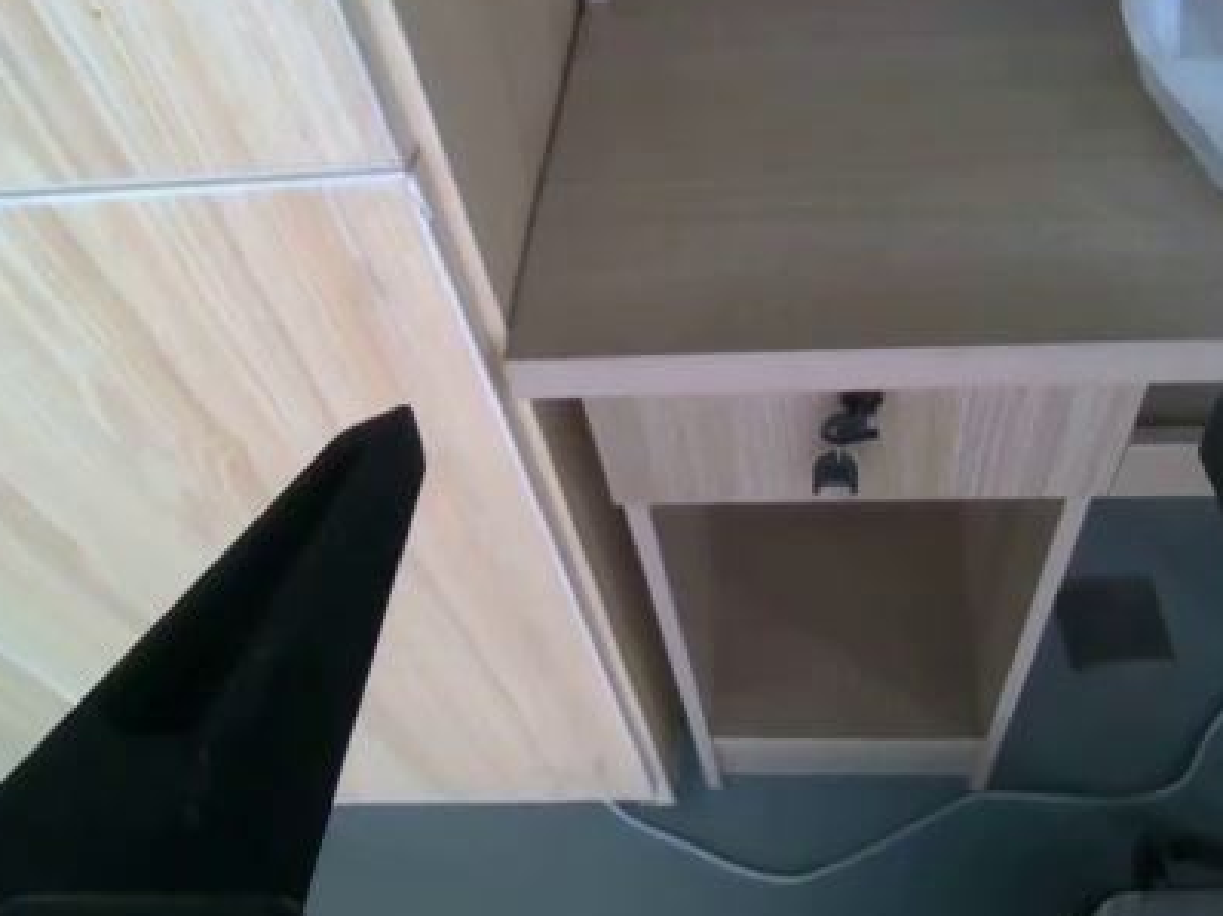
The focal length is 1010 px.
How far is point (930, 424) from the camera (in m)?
0.528
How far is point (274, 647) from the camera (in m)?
0.092
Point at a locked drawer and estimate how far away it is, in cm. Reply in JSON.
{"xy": [970, 442], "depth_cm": 54.3}
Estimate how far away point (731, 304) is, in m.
0.495
